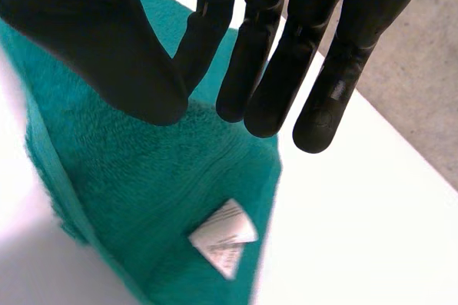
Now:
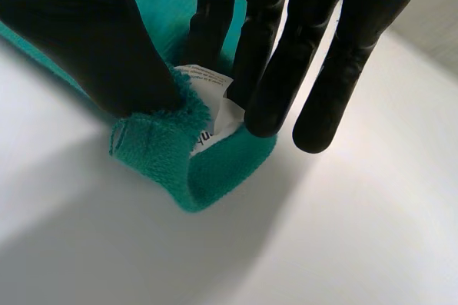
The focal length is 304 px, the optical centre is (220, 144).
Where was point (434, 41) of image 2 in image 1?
[418, 122]
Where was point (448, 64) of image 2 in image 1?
[428, 147]
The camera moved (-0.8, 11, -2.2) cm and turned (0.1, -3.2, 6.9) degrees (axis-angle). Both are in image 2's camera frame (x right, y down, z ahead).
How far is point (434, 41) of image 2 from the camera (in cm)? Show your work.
In image 1: (418, 122)
Lens distortion: small
With the camera's turn undone = (418, 122) rotated by (-0.1, 3.2, -6.9) degrees = (439, 96)
Shift in y = 96 - 41 = 55 px
Pixels from centre = 96 - 144 = -48 px
Depth = (focal length · move down - pixels from centre · move ahead) / shift = (304 · 11 - (-48) · (-2.2)) / 55 = (3344 - 105.6) / 55 = 3238.4 / 55 = 58.9 cm
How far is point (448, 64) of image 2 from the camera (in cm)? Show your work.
In image 1: (428, 147)
Lens distortion: small
With the camera's turn undone = (428, 147) rotated by (-0.1, 3.2, -6.9) degrees = (453, 121)
Shift in y = 121 - 64 = 57 px
Pixels from centre = 121 - 144 = -23 px
Depth = (focal length · move down - pixels from centre · move ahead) / shift = (304 · 11 - (-23) · (-2.2)) / 57 = (3344 - 50.6) / 57 = 3293.4 / 57 = 57.8 cm
